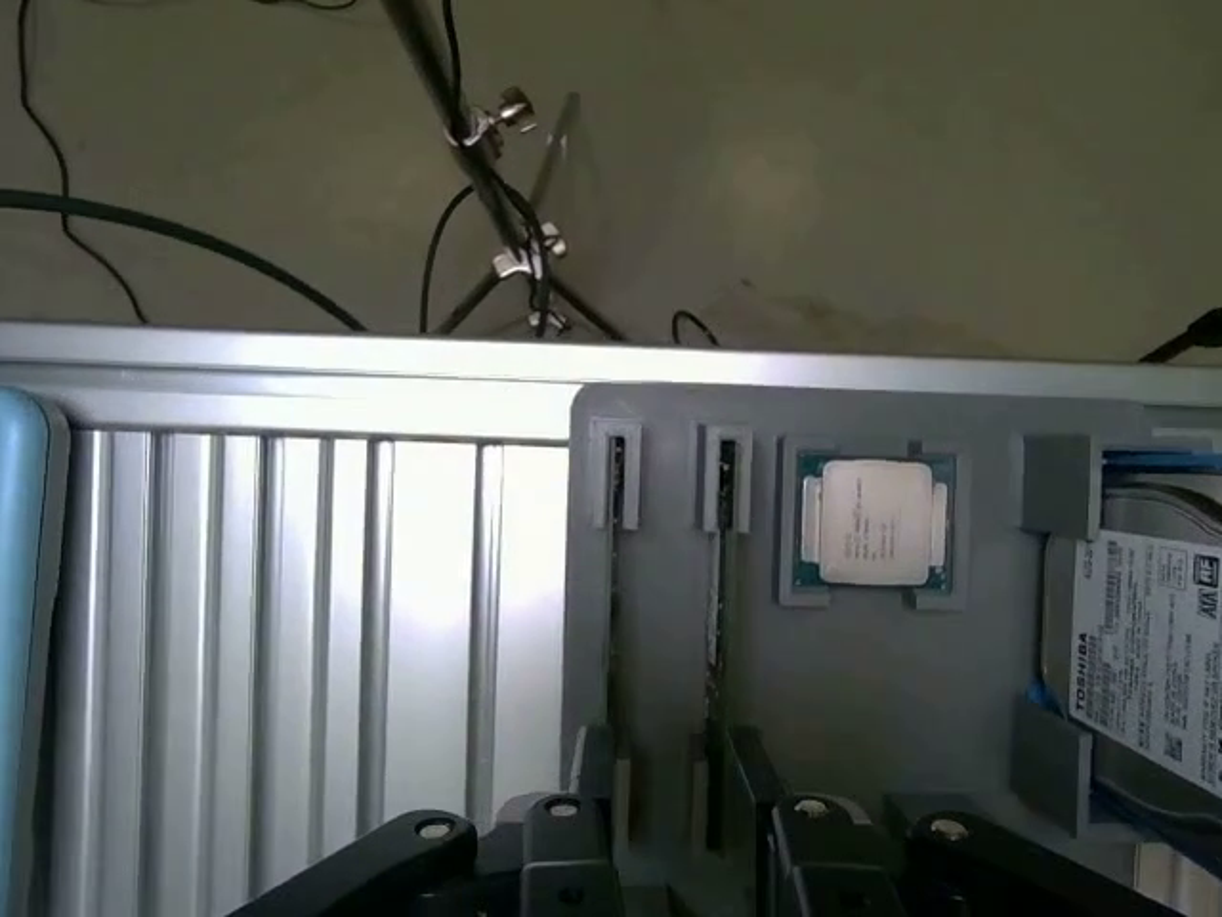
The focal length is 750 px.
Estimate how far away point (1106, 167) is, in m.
1.15
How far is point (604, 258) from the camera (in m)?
1.12
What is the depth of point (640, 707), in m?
0.27
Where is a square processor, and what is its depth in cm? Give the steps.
Pixel: (871, 516)
Edge pixels: (796, 520), (947, 524)
Size in the image = sqrt((947 - 796)**2 + (524 - 520)**2) = 151 px
Actual size ~ 5.1 cm
Depth = focal length * actual size / size in the image = 750 * 5.1 / 151 = 25.3 cm
